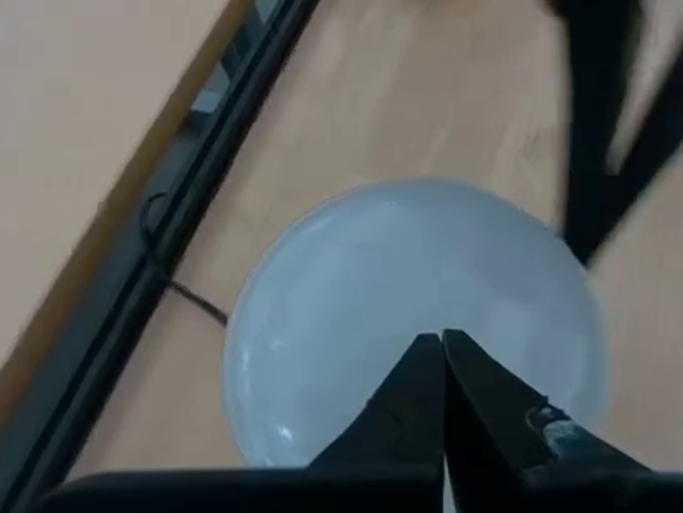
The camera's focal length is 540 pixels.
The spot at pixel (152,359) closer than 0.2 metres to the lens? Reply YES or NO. NO.
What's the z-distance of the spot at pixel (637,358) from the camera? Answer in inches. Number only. 10.6
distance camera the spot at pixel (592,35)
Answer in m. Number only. 0.134
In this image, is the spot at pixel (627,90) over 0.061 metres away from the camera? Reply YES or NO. YES.
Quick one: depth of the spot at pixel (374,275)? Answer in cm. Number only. 15.3
